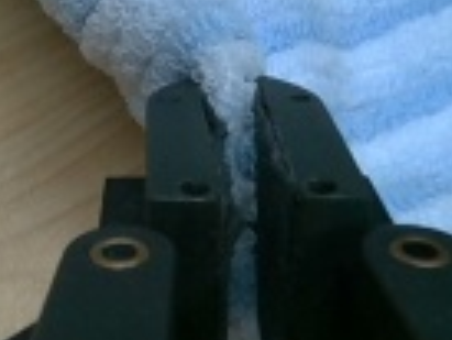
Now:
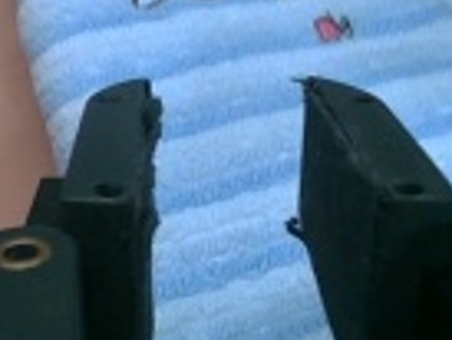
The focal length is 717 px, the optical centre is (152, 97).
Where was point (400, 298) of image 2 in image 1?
on the gripper
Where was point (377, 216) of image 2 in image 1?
on the gripper
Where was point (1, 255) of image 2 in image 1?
on the gripper
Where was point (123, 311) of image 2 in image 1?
on the gripper
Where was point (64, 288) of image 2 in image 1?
on the gripper
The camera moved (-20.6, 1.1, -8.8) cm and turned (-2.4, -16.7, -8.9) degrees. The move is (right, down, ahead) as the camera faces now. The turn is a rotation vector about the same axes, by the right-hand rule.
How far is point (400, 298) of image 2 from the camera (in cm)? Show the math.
Same point in image 1: it moves with the camera, so can't triangulate
Depth ≈ 7.6 cm
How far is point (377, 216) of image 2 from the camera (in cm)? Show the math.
Same point in image 1: it moves with the camera, so can't triangulate
Depth ≈ 7.5 cm
